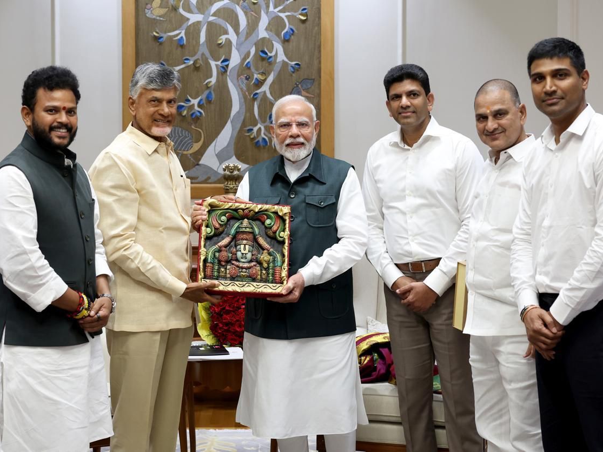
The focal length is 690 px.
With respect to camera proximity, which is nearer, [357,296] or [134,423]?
[134,423]

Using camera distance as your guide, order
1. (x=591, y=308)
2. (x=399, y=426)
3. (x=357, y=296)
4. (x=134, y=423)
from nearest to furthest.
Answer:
(x=591, y=308) → (x=134, y=423) → (x=399, y=426) → (x=357, y=296)

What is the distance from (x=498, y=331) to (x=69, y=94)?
1.74m

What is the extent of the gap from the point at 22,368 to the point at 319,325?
1165 millimetres

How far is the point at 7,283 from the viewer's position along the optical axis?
2.15m

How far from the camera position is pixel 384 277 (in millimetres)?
3111

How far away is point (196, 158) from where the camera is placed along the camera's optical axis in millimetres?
5030

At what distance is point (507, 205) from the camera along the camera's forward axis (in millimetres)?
2650

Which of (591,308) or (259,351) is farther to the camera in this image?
(259,351)

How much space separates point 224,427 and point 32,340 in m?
2.35

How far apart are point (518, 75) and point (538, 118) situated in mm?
333

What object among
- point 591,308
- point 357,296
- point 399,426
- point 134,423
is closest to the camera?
point 591,308

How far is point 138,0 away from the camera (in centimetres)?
498

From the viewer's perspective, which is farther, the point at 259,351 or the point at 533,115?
the point at 533,115

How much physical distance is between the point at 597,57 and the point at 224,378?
10.4 feet

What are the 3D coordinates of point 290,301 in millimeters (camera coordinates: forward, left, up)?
(2731, 45, -298)

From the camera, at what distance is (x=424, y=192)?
308cm

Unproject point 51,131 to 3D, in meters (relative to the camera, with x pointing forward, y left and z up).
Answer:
(2.27, 0.82, 0.31)

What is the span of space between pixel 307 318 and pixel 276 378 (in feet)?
0.91

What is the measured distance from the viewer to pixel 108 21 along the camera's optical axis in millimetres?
4987

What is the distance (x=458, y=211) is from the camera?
310 cm

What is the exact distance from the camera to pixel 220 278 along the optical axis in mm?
2758

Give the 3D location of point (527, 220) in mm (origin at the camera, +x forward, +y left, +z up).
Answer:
(2433, -799, 20)
